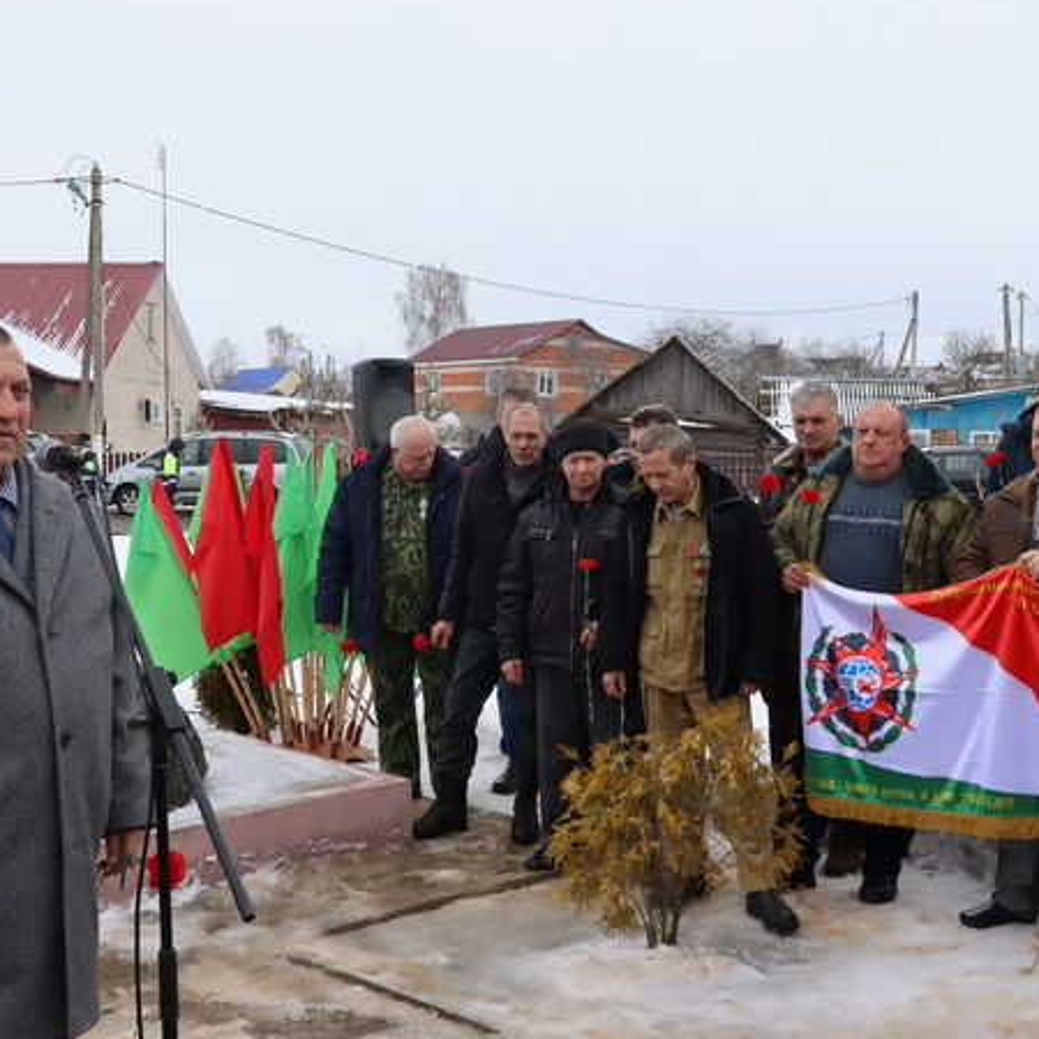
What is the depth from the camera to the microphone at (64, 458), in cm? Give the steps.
Edge pixels: (40, 455), (98, 463)
Actual size across the line of sight ≈ 12.0 cm
Size in the image = sqrt((98 - 40)^2 + (463 - 455)^2) = 59 px
Focal length ≈ 1430 px
Distance from the camera = focal length * actual size / size in the image = 1430 * 12.0 / 59 = 290.8 cm
